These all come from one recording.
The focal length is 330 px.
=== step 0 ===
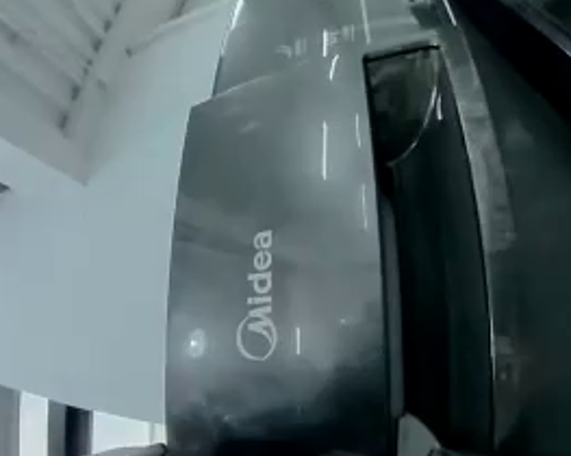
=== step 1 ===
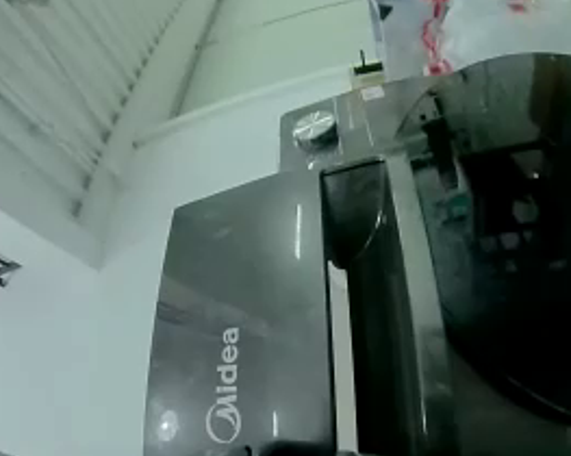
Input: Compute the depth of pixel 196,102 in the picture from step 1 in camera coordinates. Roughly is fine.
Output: 3.0 meters
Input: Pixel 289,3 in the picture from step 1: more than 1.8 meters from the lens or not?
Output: yes
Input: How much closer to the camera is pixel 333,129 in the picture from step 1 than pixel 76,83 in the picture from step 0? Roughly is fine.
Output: 1.6 meters
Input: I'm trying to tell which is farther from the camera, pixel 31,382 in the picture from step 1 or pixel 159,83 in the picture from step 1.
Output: pixel 159,83 in the picture from step 1
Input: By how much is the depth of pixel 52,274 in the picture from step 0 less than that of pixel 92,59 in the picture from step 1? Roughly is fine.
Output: 0.9 meters
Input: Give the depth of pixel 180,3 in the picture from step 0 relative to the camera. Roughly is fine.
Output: 2.8 meters
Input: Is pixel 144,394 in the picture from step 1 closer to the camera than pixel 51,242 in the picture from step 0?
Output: yes
